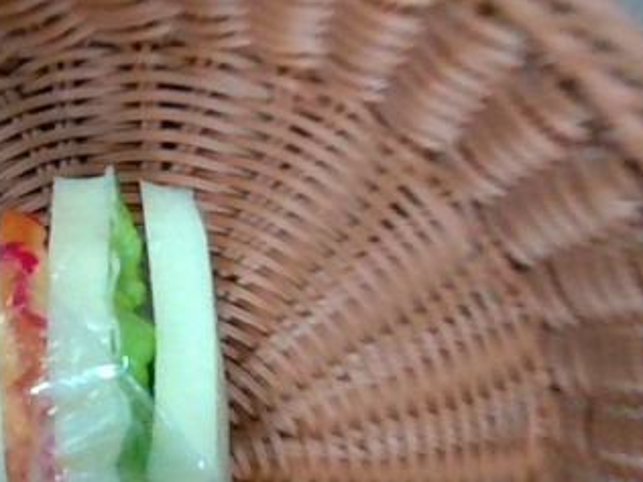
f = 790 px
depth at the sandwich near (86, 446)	5.6 inches
